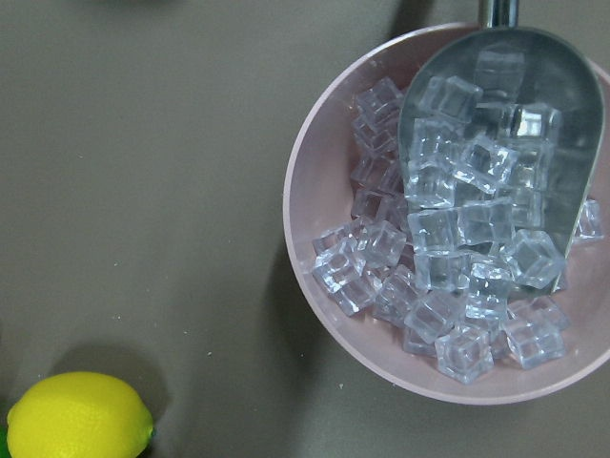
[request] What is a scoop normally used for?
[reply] It is used for picking up and moving loose items such as ice.
[request] Checking: how far is the lemon at (75,416) from my camera right now (centimeters)? Just the number.
[reply] 26.6
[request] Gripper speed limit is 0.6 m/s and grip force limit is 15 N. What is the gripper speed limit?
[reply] The gripper speed limit is 0.6 m/s.
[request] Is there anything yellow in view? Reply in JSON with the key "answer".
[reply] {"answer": "yes"}
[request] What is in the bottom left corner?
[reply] A yellow lemon
[request] Between the metal scoop at (571,115) and point (391,421), what's closest to the camera?
[reply] metal scoop at (571,115)
